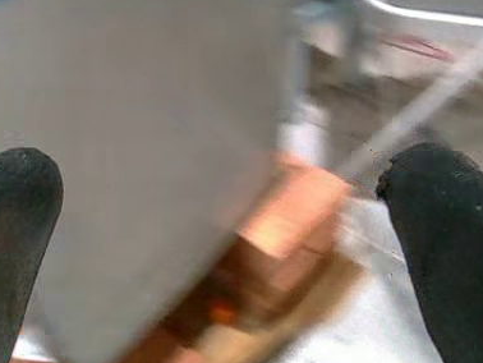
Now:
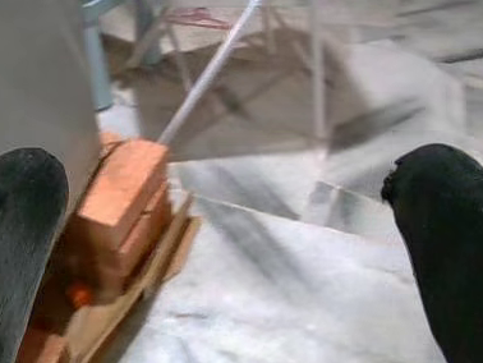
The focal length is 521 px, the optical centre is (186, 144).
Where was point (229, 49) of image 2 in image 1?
[448, 85]
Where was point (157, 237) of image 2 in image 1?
[314, 277]
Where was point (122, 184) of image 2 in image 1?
[287, 212]
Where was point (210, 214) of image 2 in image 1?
[378, 266]
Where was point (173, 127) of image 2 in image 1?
[359, 158]
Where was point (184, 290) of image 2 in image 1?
[330, 344]
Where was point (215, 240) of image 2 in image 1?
[378, 299]
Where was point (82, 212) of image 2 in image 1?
[241, 231]
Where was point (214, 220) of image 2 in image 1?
[382, 275]
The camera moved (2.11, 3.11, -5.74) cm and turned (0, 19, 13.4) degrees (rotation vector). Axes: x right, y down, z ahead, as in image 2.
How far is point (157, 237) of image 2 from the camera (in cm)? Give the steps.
Match in image 1: (314, 277)
Lens distortion: small
With the camera's turn undone = (314, 277) rotated by (0, -19, -13.4) degrees = (166, 260)
Parallax in y = 260 - 237 = 23 px
Pixels from centre = 260 - 144 = 116 px
Depth = (focal length × move down - pixels from centre × move ahead) / parallax = (521 × 3.11 - 116 × (-5.74)) / 23 = (1620.31 - (-665.84)) / 23 = 2286.15 / 23 = 99.4 cm
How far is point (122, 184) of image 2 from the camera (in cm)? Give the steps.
Match in image 1: (287, 212)
Lens distortion: small
With the camera's turn undone = (287, 212) rotated by (0, -19, -13.4) degrees = (127, 206)
Parallax in y = 206 - 184 = 22 px
Pixels from centre = 206 - 144 = 62 px
Depth = (focal length × move down - pixels from centre × move ahead) / parallax = (521 × 3.11 - 62 × (-5.74)) / 22 = (1620.31 - (-355.88)) / 22 = 1976.19 / 22 = 89.8 cm
